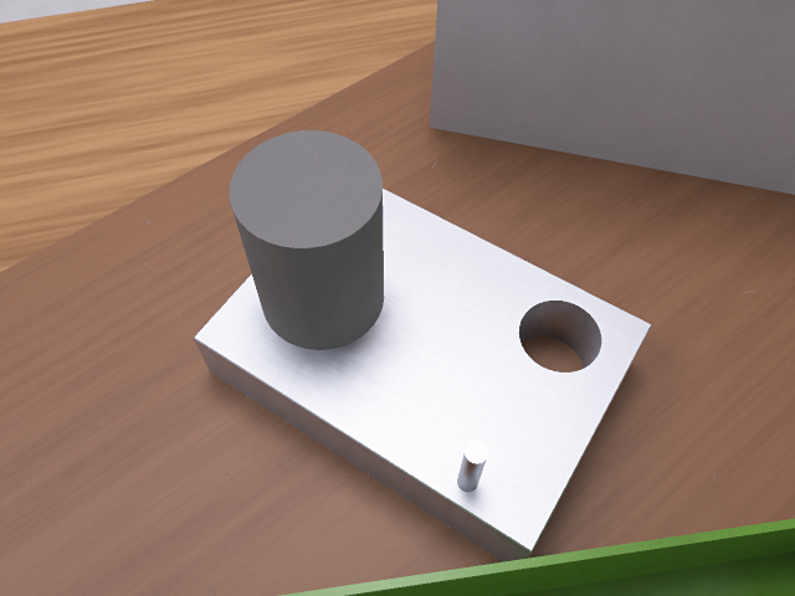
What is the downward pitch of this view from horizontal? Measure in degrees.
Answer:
58°
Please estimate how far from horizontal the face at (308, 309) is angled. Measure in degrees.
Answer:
90°
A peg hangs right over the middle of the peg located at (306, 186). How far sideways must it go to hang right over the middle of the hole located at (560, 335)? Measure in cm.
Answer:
9.8 cm
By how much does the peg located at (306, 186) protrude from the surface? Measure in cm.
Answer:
6.9 cm
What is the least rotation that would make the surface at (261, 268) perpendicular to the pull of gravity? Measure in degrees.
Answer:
89°
